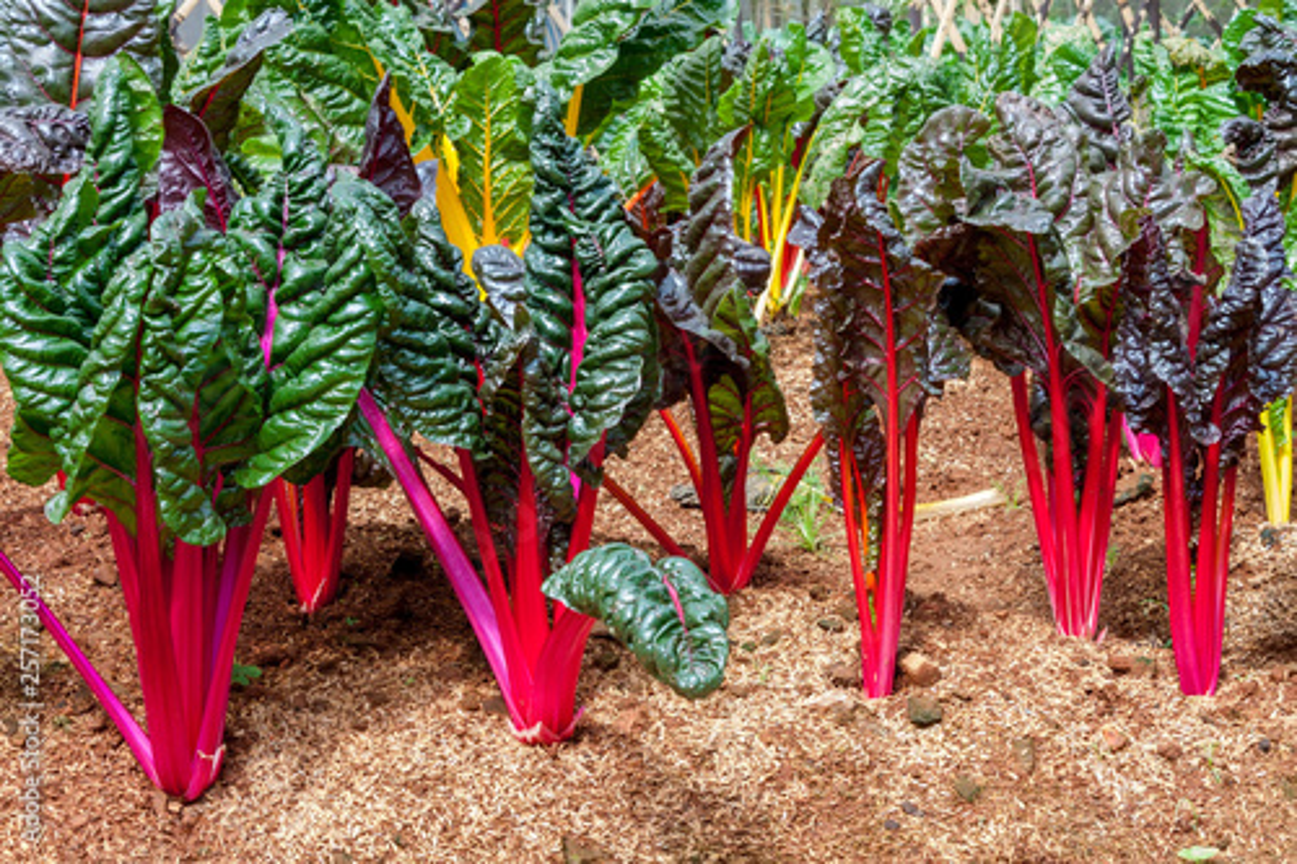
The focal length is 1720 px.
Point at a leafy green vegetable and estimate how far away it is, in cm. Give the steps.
Pixel: (652, 613)
Edge pixels: (574, 559), (725, 662)
Span in pixels = sqrt((725 - 574)^2 + (662 - 559)^2) = 183 px
True span: about 12.0 cm
Depth = focal length * true span / span in pixels = 1720 * 12.0 / 183 = 112.8 cm
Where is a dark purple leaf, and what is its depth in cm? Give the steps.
Pixel: (193, 169)
Edge pixels: (169, 105), (219, 229)
Span in pixels = sqrt((219 - 169)^2 + (229 - 105)^2) = 134 px
True span: about 9.9 cm
Depth = focal length * true span / span in pixels = 1720 * 9.9 / 134 = 127.1 cm
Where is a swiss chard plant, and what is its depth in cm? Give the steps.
Pixel: (535, 432)
Edge pixels: (540, 94), (571, 732)
Span in pixels = sqrt((571 - 540)^2 + (732 - 94)^2) = 639 px
True span: about 48.1 cm
Depth = focal length * true span / span in pixels = 1720 * 48.1 / 639 = 129.5 cm
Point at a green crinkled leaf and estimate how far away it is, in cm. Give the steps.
Pixel: (608, 323)
Edge pixels: (551, 94), (566, 515)
Span in pixels = sqrt((566 - 551)^2 + (515 - 94)^2) = 421 px
True span: about 31.4 cm
Depth = focal length * true span / span in pixels = 1720 * 31.4 / 421 = 128.3 cm
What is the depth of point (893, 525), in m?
1.406
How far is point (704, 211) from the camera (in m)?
1.452
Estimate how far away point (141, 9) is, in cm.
132.4
